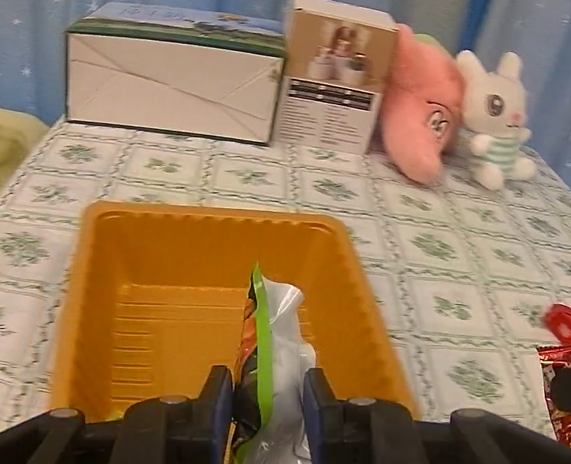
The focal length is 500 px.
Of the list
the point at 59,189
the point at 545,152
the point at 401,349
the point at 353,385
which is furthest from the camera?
the point at 545,152

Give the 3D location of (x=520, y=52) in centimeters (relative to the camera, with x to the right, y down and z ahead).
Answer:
(41.5, -32.0, 77.6)

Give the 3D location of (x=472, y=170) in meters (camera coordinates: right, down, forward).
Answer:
(0.268, -0.090, 0.681)

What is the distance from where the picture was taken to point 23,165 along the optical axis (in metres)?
0.511

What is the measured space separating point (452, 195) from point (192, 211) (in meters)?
0.385

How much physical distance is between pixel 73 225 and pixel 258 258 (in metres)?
0.183

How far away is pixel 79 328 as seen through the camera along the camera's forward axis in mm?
288

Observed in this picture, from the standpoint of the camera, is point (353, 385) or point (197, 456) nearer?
point (197, 456)

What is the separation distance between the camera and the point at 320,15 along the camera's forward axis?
0.573 m

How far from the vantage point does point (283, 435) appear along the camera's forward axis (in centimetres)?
13.5

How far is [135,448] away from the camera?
78mm

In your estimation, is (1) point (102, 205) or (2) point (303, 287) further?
(2) point (303, 287)

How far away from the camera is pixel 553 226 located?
2.094ft

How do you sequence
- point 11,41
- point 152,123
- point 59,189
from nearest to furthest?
point 59,189 → point 152,123 → point 11,41

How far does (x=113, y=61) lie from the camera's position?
1.869 ft

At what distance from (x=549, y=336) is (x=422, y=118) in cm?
33.6

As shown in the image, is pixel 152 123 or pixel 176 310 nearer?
pixel 176 310

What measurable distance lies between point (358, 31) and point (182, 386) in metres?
0.464

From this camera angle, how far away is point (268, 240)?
1.369ft

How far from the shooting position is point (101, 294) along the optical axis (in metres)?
0.351

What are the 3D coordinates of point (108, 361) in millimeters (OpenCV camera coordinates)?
(-126, 91, 332)

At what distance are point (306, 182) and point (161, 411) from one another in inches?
20.17

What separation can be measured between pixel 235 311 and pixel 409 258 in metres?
0.202
